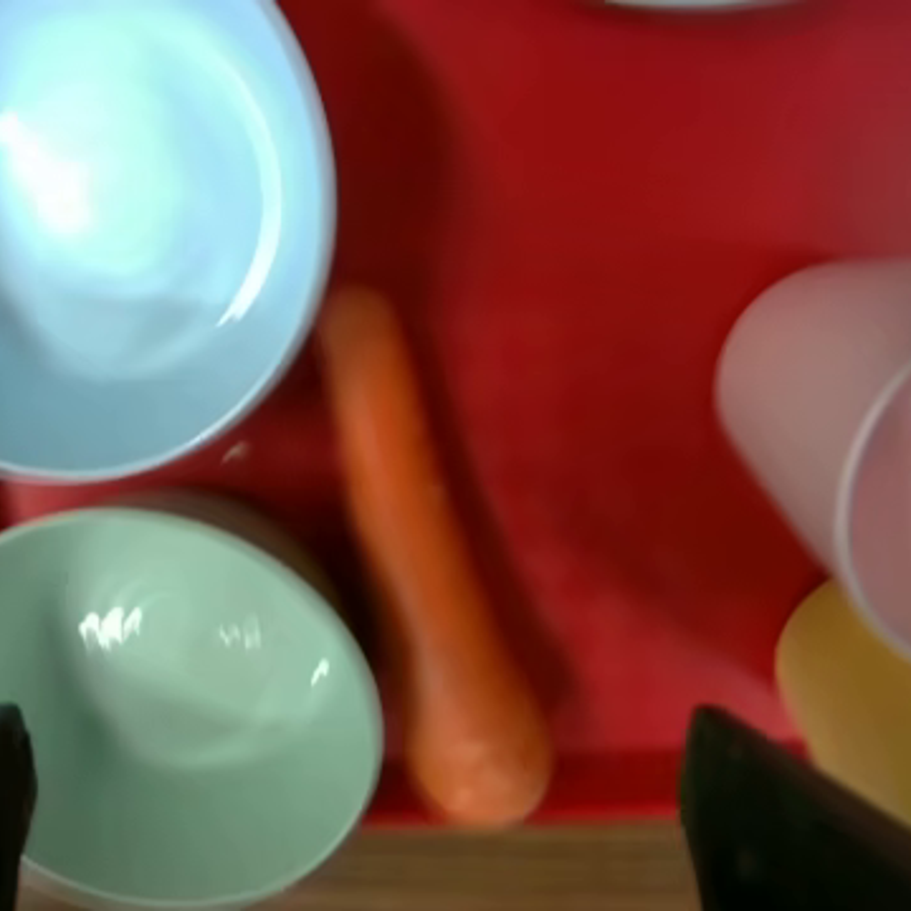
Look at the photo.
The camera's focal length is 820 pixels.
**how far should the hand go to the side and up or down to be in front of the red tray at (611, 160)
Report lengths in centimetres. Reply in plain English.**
Go 6.1 cm right and 5.0 cm up.

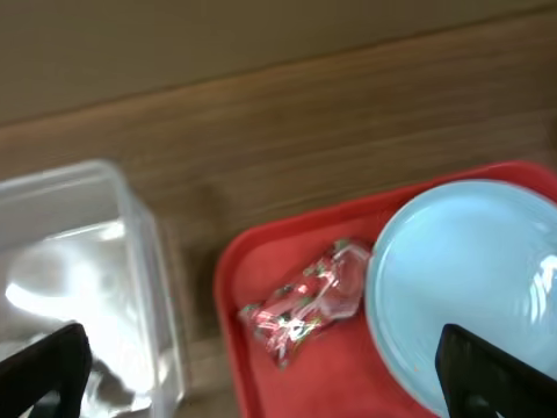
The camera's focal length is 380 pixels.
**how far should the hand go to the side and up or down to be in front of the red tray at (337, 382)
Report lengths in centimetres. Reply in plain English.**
Go 5.6 cm right and 17.8 cm down.

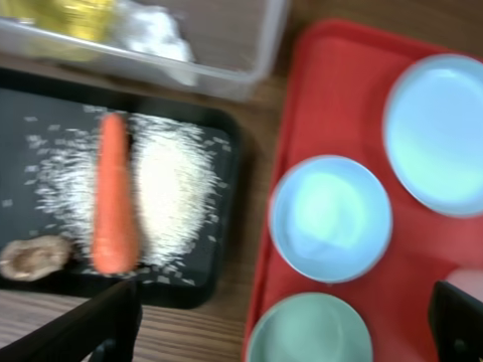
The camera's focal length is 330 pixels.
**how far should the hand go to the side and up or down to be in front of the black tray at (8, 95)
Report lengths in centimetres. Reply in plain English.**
Go 26.9 cm left and 1.0 cm up.

